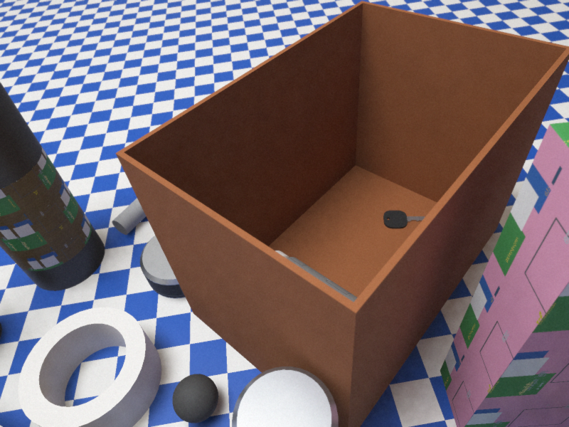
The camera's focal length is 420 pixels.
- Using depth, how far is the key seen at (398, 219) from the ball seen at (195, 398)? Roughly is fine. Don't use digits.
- Thirty centimetres
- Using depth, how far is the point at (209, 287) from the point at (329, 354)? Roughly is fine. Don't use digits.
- Thirteen centimetres
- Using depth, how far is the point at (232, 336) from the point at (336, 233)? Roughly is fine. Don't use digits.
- Eighteen centimetres
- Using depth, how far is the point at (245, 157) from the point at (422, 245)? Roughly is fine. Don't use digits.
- Twenty-one centimetres
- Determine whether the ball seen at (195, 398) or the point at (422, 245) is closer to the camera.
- The point at (422, 245)
